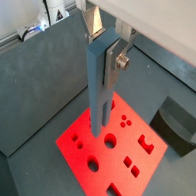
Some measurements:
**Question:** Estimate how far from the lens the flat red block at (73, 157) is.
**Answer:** 32.2 cm.

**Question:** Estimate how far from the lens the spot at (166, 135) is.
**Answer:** 37.7 cm.

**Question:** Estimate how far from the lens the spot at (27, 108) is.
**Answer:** 37.9 cm.

